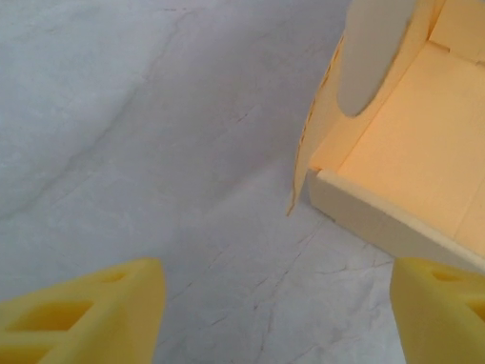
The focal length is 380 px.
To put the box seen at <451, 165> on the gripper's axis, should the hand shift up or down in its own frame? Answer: Move the gripper down.
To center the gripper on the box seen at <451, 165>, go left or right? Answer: That's right.
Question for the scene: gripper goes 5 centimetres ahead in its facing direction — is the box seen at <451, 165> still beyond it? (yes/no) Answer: yes
